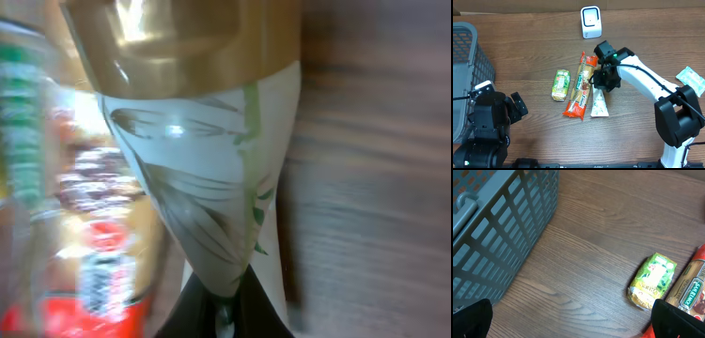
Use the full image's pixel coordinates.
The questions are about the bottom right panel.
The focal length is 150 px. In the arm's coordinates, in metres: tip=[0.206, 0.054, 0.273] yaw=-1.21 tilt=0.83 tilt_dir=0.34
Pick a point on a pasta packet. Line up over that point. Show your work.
Pasta packet: at (695, 291)
Spot straight below the gripper: (565, 312)
Error right in the picture ≈ 0.285 m
Error up in the picture ≈ 0.042 m
Picture right, in the arm's axes = (cos(yaw), sin(yaw)) = (cos(-1.21), sin(-1.21)) = (0.353, -0.936)
Picture up, in the arm's axes = (-sin(yaw), cos(yaw)) = (0.936, 0.353)
Move = error right × picture right + error up × picture up = 0.285 × (0.353, -0.936) + 0.042 × (0.936, 0.353) = (0.140, -0.252) m
Target = tip + move = (0.206, 0.054) + (0.140, -0.252) = (0.346, -0.198) m
Distance to move = √(0.140² + (-0.252)²) = 0.288 m
Lined up before the move (within 0.02 m)? 0.288 ≥ 0.02, so no
